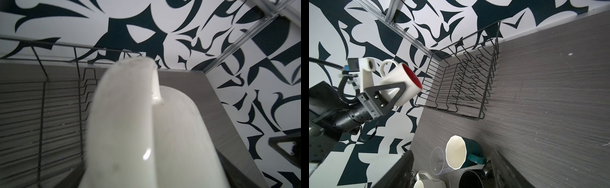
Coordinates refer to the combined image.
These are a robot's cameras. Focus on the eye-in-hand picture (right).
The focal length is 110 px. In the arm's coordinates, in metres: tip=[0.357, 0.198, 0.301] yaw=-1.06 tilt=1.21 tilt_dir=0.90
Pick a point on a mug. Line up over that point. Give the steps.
Mug: at (401, 79)
Going straight down, the gripper lands at: (536, 164)
Gap right in the picture ≈ -0.151 m
Gap up in the picture ≈ 0.158 m
Picture right, in the arm's axes = (cos(yaw), sin(yaw)) = (cos(-1.06), sin(-1.06)) = (0.489, -0.872)
Picture up, in the arm's axes = (-sin(yaw), cos(yaw)) = (0.872, 0.489)
Move = gap right × picture right + gap up × picture up = -0.151 × (0.489, -0.872) + 0.158 × (0.872, 0.489) = (0.064, 0.209) m
New position = tip + move = (0.357, 0.198) + (0.064, 0.209) = (0.421, 0.407) m
Length of the move = √(0.064² + 0.209²) = 0.219 m
Lined up before moving (within 0.02 m)? 0.219 ≥ 0.02, so no
